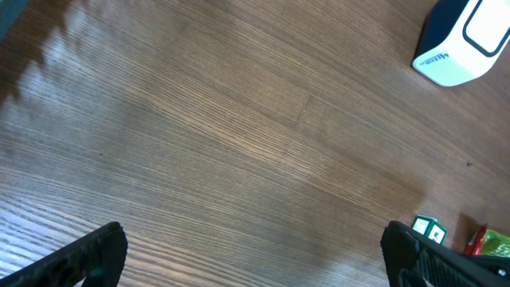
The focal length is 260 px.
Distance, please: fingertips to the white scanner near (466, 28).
39.8 centimetres
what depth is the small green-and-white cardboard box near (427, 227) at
36.8 centimetres
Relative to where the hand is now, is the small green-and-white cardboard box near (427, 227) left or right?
right
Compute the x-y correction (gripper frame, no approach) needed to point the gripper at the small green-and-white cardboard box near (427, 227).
right 24.6 centimetres, down 19.7 centimetres
